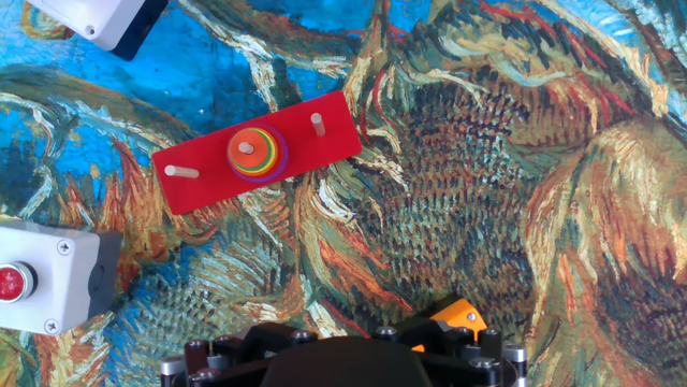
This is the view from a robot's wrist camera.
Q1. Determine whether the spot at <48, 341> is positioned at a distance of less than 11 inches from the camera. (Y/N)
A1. N

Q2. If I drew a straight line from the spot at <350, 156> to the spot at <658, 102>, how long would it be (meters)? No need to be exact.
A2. approx. 0.28 meters

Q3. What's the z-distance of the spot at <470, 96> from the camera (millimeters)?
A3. approx. 434 millimeters

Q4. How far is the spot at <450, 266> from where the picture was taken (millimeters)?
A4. approx. 437 millimeters

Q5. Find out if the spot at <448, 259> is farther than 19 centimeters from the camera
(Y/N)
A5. Y

